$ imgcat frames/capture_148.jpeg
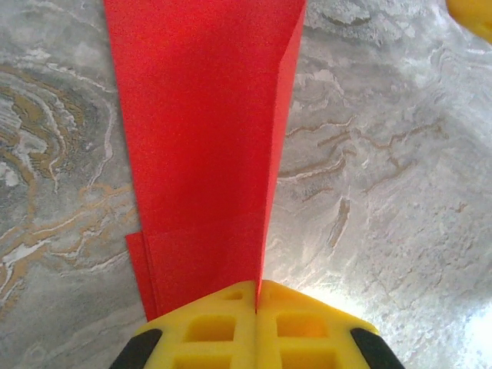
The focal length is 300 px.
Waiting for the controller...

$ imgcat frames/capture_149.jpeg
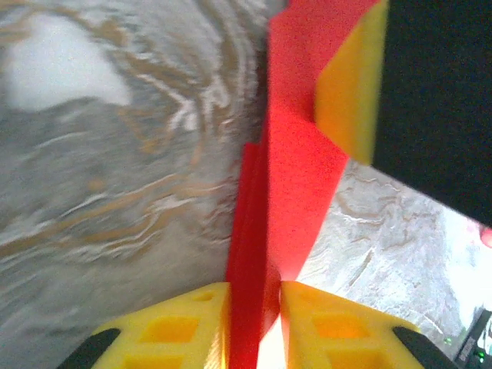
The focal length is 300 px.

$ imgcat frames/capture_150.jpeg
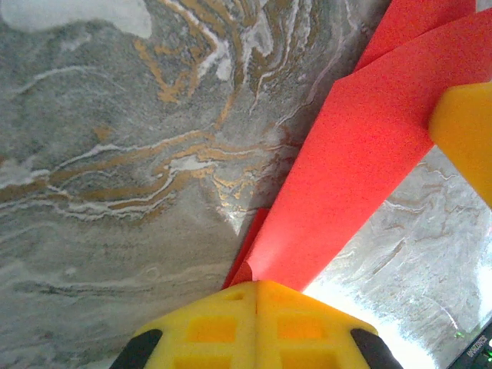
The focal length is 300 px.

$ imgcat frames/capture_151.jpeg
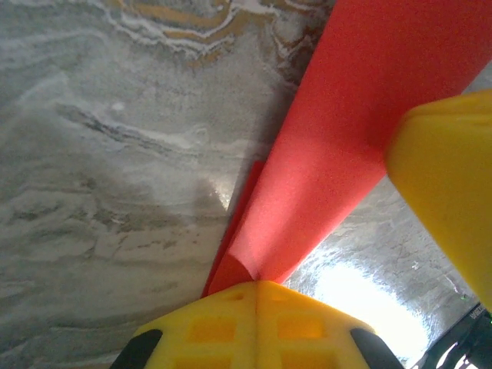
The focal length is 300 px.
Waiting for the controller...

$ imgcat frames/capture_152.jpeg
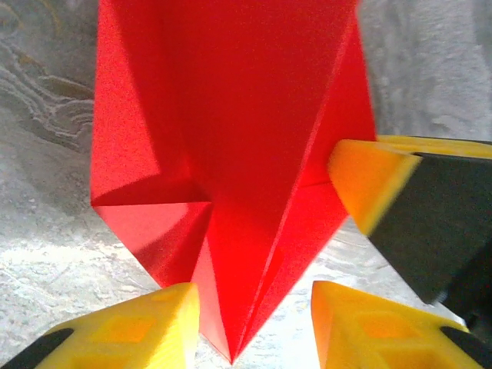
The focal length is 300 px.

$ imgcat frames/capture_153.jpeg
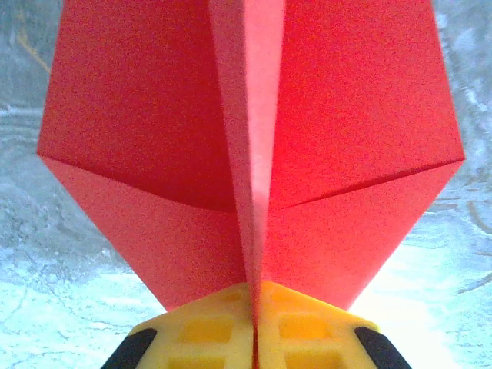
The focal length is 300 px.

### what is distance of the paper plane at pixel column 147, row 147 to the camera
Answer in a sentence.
Measured from the camera, the paper plane at pixel column 147, row 147 is 7 cm away.

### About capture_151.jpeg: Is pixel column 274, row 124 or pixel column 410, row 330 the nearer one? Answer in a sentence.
Of pixel column 274, row 124 and pixel column 410, row 330, the one in front from the camera's view is pixel column 274, row 124.

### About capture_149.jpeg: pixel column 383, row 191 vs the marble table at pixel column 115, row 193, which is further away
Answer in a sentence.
Of pixel column 383, row 191 and the marble table at pixel column 115, row 193, the one sitting further away is pixel column 383, row 191.

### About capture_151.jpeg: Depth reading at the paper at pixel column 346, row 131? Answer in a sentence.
The paper at pixel column 346, row 131 has a depth from the camera of 8 cm.

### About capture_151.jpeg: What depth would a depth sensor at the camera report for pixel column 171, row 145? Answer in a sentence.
The depth of pixel column 171, row 145 is 6 cm.

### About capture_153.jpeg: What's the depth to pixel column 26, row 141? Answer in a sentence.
From the lens, pixel column 26, row 141 is about 9 cm away.

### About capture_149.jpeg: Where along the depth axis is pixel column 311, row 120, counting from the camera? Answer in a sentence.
The distance between the camera and pixel column 311, row 120 comes out to 11 cm.

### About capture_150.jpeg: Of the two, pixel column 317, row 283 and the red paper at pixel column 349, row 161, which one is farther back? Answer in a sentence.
In terms of distance to the camera, between pixel column 317, row 283 and the red paper at pixel column 349, row 161 the larger belongs to pixel column 317, row 283.

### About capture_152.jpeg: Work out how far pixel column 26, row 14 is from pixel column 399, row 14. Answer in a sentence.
The segment joining pixel column 26, row 14 and pixel column 399, row 14 has a length of 16 cm.

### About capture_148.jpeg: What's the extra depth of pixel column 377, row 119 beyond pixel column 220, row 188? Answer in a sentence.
The extra depth of pixel column 377, row 119 over pixel column 220, row 188 is 5 cm.

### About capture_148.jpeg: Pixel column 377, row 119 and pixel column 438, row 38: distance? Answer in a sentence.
Pixel column 377, row 119 and pixel column 438, row 38 are 11 cm apart.

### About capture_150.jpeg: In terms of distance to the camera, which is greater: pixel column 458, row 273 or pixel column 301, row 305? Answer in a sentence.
From the camera's viewpoint, the farther of pixel column 458, row 273 and pixel column 301, row 305 is pixel column 458, row 273.

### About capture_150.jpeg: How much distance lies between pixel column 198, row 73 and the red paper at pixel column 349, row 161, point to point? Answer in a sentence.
The distance separating pixel column 198, row 73 and the red paper at pixel column 349, row 161 is roughly 5 cm.

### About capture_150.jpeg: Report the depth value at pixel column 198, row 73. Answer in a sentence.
In camera coordinates, pixel column 198, row 73 has a depth of 6 cm.

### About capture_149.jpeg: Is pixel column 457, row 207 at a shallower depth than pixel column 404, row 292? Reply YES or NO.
YES

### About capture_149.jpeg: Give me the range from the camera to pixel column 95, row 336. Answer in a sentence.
Pixel column 95, row 336 sits 6 cm from the camera.

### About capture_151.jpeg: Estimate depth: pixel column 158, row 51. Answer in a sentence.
The distance between the camera and pixel column 158, row 51 comes out to 5 cm.

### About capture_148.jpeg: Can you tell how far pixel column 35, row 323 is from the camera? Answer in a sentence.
Pixel column 35, row 323 has a depth from the camera of 8 cm.

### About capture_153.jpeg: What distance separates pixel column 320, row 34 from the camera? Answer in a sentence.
Looking through the camera, pixel column 320, row 34 is about 7 cm away.

